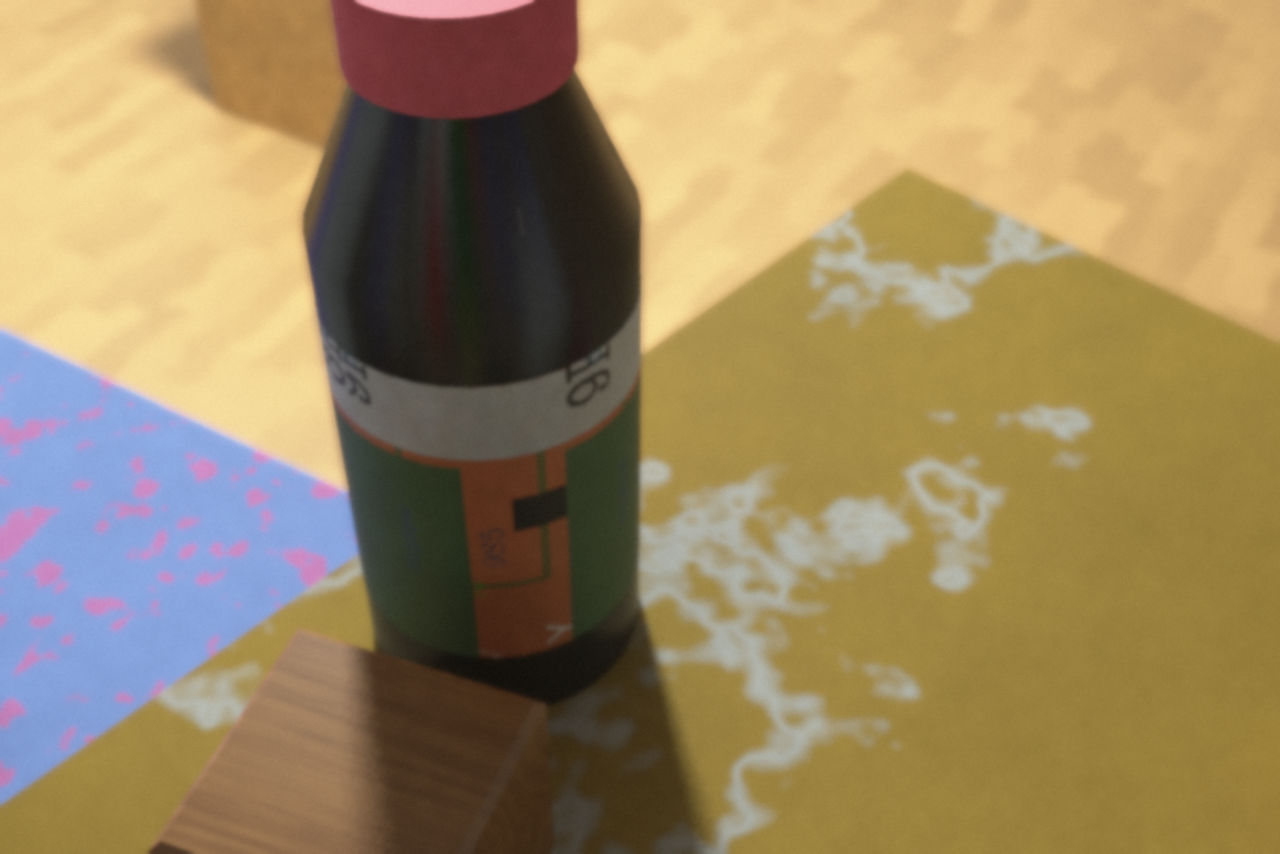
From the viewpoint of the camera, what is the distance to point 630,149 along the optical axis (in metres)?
2.045

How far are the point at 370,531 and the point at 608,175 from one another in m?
0.068

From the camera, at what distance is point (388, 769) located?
195 millimetres

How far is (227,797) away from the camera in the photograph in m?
0.192

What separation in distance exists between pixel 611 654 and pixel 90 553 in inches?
3.84

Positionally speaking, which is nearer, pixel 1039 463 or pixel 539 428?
pixel 539 428

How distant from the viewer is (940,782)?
23.8cm

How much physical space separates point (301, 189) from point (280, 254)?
0.459 feet

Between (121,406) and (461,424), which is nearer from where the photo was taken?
(461,424)

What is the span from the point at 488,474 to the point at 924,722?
3.43 inches

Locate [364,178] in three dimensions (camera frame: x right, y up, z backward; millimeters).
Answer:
(-34, 31, -188)

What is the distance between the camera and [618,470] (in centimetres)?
22.5

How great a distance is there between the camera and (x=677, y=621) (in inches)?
10.30

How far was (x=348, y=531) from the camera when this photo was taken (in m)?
0.277

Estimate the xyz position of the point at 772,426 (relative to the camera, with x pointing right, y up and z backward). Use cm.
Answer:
(2.6, 0.0, -29.7)

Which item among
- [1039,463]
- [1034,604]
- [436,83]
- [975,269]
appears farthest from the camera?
[975,269]

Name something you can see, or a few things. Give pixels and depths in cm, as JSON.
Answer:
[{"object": "bottle", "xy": [482, 340], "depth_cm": 19.3}]

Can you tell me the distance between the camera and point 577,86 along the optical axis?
0.193 m
